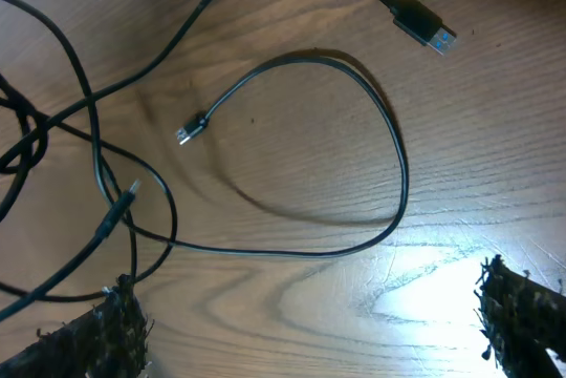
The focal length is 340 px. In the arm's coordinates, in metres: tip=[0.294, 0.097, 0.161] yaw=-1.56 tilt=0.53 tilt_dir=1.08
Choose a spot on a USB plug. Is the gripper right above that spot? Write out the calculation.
USB plug: at (418, 21)
Spot straight below the gripper: (409, 197)
Error right in the image ≈ 0.000 m
Error up in the image ≈ 0.116 m
Image right, in the arm's axes = (cos(yaw), sin(yaw)) = (cos(-1.56), sin(-1.56)) = (0.011, -1.000)
Image up, in the arm's axes = (-sin(yaw), cos(yaw)) = (1.000, 0.011)
Move = error right × image right + error up × image up = 0.000 × (0.011, -1.000) + 0.116 × (1.000, 0.011) = (0.116, 0.001) m
New position = tip + move = (0.294, 0.097) + (0.116, 0.001) = (0.410, 0.098) m
Length of the move = √(0.116² + 0.001²) = 0.116 m
Lined up (within 0.02 m)? 0.116 ≥ 0.02, so no
